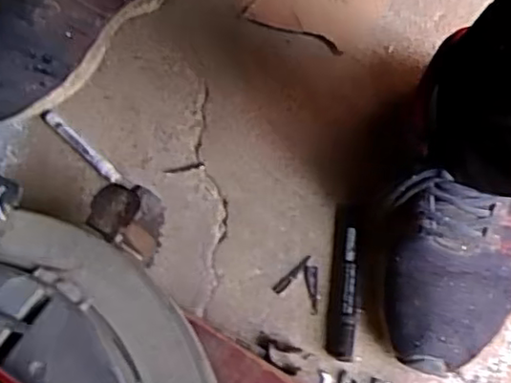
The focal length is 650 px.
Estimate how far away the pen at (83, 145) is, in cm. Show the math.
Opposite edges: (42, 113), (126, 187)
Real span across the view ≈ 10.1 cm
Span in pixels = sqrt((126 - 42)^2 + (187 - 113)^2) = 112 px
Distance = focal length * real span / span in pixels = 650 * 10.1 / 112 = 58.6 cm
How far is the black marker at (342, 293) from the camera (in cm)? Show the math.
Opposite edges: (348, 206), (339, 361)
Real span across the view ≈ 12.5 cm
Span in pixels = sqrt((348 - 339)^2 + (361 - 206)^2) = 155 px
Distance = focal length * real span / span in pixels = 650 * 12.5 / 155 = 52.4 cm
